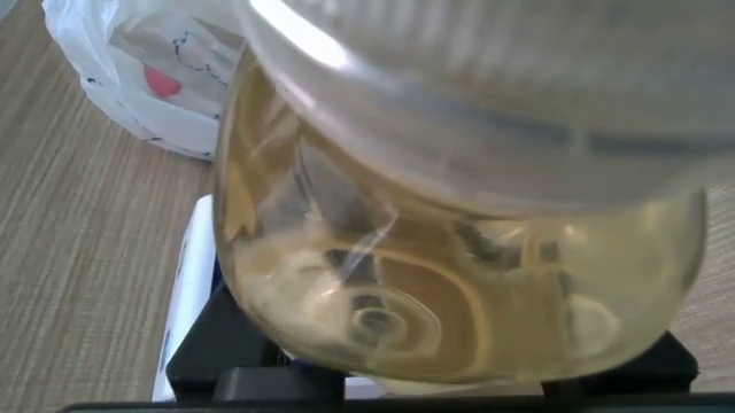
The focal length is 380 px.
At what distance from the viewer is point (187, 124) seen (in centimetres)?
23.9

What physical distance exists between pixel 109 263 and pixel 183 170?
0.082 meters

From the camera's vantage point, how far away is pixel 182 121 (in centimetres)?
23.8

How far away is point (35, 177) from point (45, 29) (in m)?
0.134

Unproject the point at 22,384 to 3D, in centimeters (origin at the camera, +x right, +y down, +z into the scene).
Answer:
(-16.5, 8.7, 17.9)

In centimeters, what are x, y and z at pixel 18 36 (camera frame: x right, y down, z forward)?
(-25.1, -12.0, 26.9)

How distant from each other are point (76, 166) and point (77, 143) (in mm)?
19

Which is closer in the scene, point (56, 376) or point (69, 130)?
point (56, 376)

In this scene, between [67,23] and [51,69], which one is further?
[51,69]

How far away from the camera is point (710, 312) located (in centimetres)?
26.6

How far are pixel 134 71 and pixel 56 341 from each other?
15.2 cm

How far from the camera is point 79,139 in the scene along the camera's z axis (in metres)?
0.252

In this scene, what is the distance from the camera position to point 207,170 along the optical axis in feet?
0.934

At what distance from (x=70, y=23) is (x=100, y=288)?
0.507 feet

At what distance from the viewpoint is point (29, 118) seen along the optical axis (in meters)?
0.243

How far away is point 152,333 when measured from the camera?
21.4cm

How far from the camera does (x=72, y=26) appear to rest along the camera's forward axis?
0.216 m

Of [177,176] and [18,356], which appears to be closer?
[18,356]

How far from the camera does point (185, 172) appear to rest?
27.5cm

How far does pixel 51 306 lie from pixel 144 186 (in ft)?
0.294

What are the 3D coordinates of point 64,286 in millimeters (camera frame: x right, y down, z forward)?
(-168, 46, 206)
